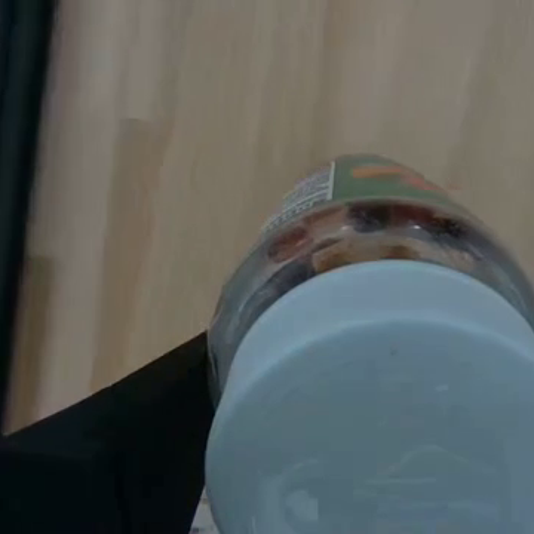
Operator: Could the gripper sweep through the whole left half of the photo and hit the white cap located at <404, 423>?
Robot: no
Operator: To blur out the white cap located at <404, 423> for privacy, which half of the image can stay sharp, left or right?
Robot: left
